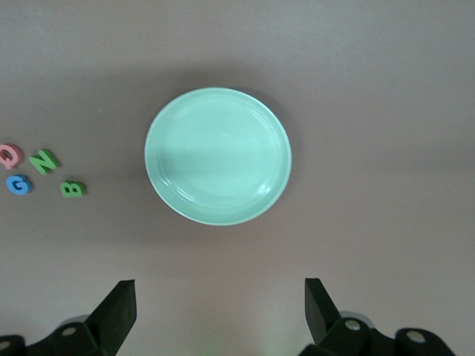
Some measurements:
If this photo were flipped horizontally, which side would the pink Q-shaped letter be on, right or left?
Right.

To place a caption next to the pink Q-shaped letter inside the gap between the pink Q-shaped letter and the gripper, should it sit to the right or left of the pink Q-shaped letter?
Right.

